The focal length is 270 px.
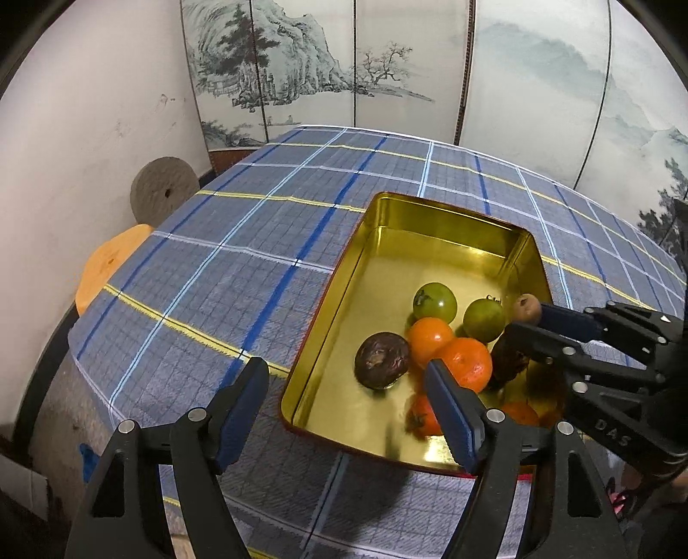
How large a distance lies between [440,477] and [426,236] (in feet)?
0.772

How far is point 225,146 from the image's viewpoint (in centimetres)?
131.4

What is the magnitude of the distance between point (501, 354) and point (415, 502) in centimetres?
11.8

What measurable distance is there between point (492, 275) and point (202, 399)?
0.966ft

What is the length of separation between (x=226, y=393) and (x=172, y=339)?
0.169 m

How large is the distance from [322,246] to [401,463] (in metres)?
0.221

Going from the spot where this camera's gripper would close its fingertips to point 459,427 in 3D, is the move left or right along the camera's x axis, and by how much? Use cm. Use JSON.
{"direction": "right", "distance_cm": 3.7}

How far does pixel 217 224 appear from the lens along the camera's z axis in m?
0.310

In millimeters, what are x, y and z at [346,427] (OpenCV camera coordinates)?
(1, 92, 162)

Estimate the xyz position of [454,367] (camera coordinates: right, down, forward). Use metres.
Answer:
(0.063, 0.043, 0.138)

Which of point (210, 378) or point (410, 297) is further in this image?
point (410, 297)

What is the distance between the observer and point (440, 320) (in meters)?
0.177

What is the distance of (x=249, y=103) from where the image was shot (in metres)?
1.050

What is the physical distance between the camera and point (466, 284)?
240 millimetres

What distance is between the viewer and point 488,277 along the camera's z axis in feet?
0.806

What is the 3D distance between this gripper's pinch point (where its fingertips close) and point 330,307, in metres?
0.068

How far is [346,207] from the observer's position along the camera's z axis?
1.058 ft

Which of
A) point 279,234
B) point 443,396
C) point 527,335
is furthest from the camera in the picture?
point 279,234

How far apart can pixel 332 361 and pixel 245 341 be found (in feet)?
0.245

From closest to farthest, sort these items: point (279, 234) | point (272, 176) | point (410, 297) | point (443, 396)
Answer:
1. point (443, 396)
2. point (410, 297)
3. point (279, 234)
4. point (272, 176)

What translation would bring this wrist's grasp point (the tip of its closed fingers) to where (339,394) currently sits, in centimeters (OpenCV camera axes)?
(-0.3, 3.9, 4.7)

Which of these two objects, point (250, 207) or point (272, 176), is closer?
point (250, 207)

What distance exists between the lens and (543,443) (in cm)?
5.7

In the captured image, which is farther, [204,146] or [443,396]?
[204,146]

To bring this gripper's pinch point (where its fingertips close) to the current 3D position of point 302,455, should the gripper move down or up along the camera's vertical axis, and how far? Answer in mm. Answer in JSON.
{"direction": "down", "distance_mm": 74}

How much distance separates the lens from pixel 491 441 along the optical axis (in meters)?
0.062

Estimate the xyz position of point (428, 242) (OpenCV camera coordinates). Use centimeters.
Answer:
(9.2, -5.3, 27.6)
